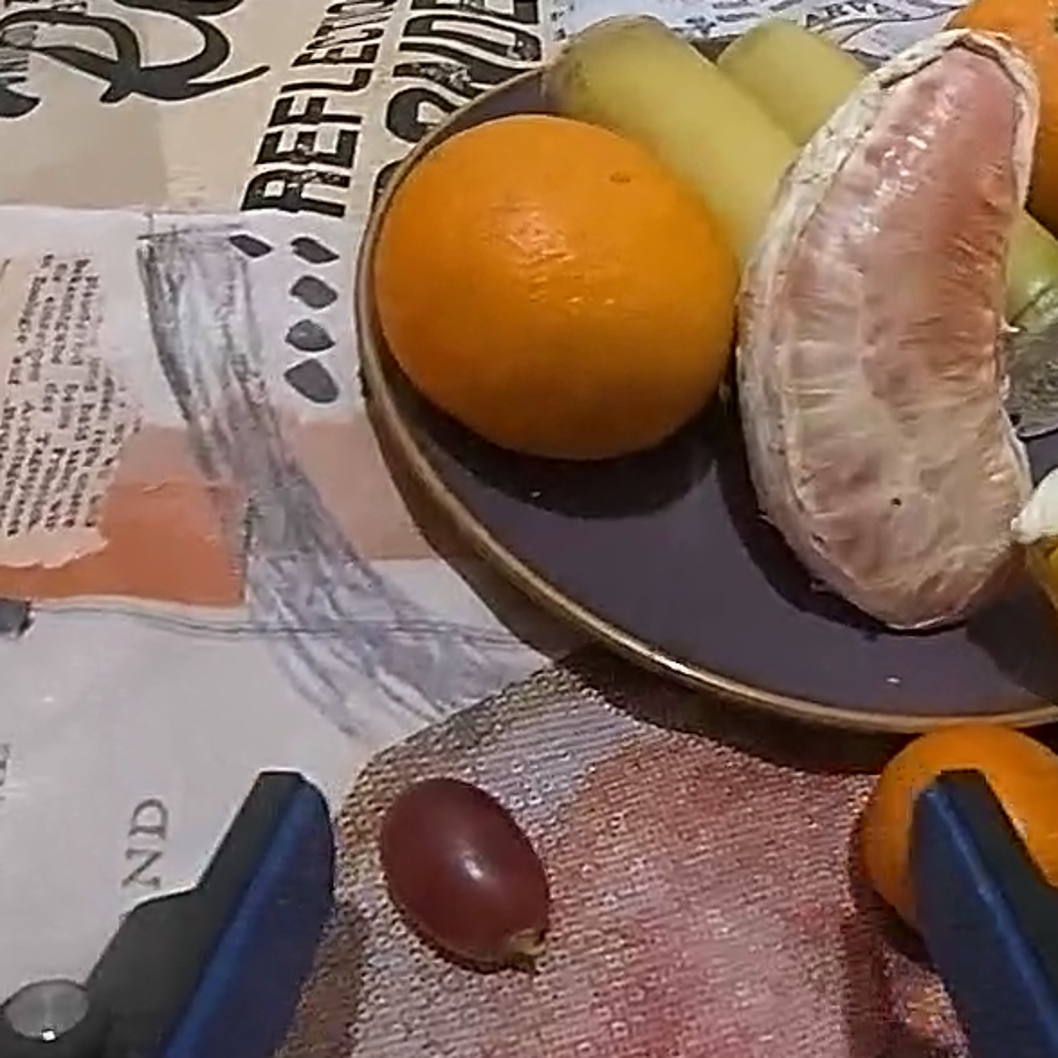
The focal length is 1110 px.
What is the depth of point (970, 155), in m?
0.17
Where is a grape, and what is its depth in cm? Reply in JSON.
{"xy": [467, 873], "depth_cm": 13.6}
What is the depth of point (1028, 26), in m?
0.21
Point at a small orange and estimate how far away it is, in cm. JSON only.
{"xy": [1051, 811], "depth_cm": 13.7}
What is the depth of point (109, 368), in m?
0.20
